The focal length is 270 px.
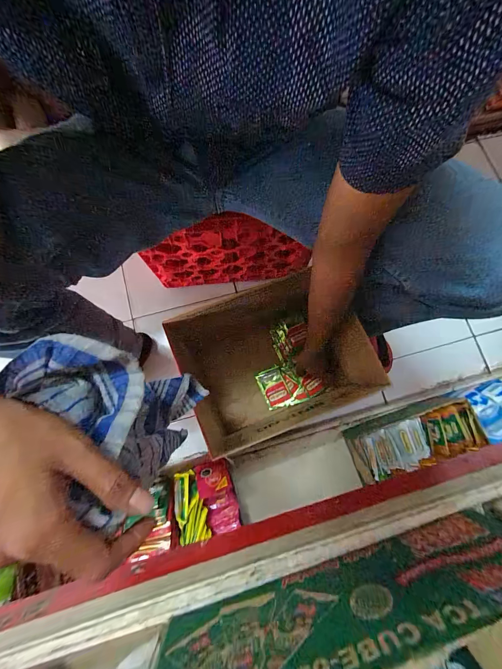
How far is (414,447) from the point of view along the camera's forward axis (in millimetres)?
551

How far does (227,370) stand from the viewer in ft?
2.45

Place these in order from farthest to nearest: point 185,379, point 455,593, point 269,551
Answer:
point 185,379
point 269,551
point 455,593

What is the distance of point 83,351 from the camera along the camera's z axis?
23.0cm

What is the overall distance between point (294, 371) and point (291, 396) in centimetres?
6.5

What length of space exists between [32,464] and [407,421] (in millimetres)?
611

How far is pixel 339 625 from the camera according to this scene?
15.5cm

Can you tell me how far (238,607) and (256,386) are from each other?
54.0cm

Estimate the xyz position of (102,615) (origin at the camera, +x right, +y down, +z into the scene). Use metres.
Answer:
(-0.107, 0.203, 0.197)

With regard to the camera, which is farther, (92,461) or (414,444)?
(414,444)

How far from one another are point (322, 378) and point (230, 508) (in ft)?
1.15

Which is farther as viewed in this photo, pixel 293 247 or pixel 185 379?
pixel 293 247

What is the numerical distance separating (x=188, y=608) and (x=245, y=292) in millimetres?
658

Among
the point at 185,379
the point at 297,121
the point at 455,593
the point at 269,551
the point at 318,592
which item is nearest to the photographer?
the point at 455,593

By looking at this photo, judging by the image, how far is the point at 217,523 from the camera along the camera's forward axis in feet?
1.78

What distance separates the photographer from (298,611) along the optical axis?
171mm

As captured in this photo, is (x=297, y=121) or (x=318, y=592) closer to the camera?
(x=318, y=592)

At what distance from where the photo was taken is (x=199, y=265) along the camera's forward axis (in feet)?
2.15

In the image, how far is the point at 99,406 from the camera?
0.25 meters

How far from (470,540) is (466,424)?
1.521 feet

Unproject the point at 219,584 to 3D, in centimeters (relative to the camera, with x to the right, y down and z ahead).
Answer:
(-2.3, 18.4, 20.0)

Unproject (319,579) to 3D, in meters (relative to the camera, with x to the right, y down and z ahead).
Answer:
(0.048, 0.173, 0.192)

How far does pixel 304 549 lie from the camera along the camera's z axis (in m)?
0.21
